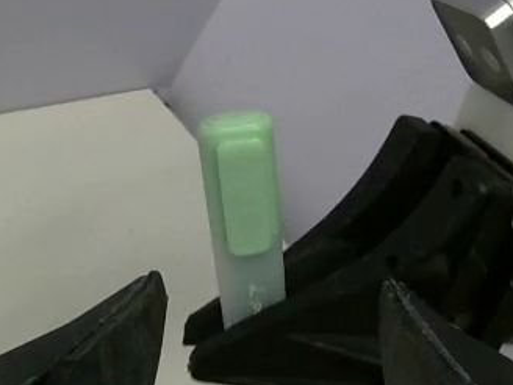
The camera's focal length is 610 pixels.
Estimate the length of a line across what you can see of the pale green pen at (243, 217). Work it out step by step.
True span ≈ 2.3 cm
Edge pixels: (210, 221), (280, 214)
Span in pixels = √((280 − 210)² + (221 − 214)²) = 70 px
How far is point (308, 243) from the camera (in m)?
0.236
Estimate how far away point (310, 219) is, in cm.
91.2
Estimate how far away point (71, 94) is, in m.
0.801
